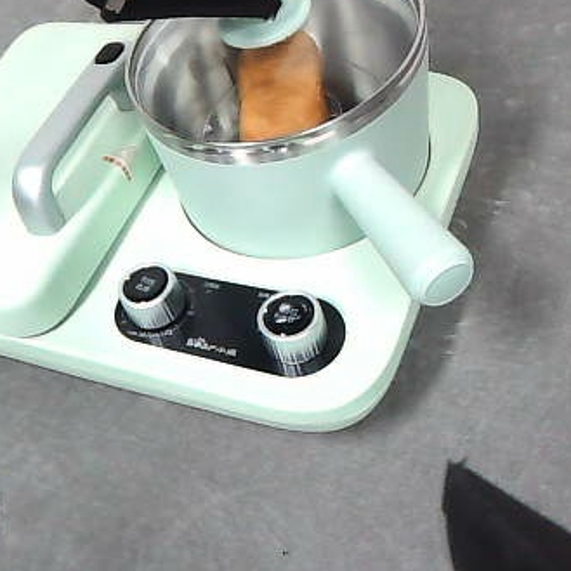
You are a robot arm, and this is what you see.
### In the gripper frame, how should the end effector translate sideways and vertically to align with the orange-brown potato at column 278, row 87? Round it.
right 0.03 meters, then up 0.03 meters

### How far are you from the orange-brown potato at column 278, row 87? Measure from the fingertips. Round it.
approximately 0.32 meters

